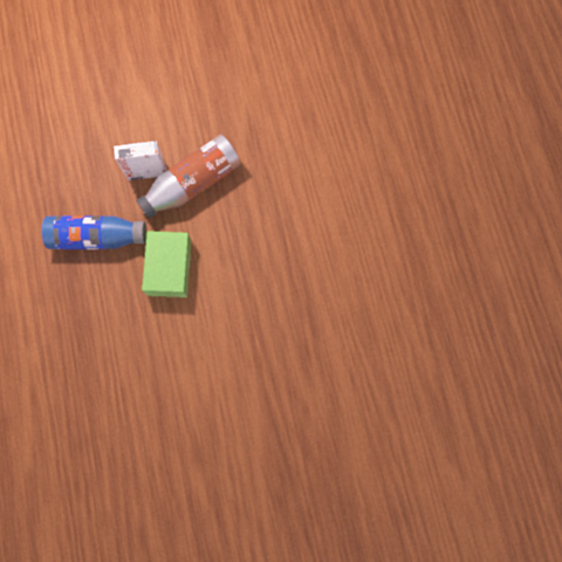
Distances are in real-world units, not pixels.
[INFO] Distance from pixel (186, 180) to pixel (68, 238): 17.3 cm
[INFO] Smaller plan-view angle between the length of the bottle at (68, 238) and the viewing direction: 85 deg
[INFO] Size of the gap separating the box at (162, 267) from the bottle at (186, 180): 2.2 cm
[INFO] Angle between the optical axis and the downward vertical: 12 deg
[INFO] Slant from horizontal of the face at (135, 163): 90 deg
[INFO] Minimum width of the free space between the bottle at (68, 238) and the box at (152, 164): 6.2 cm
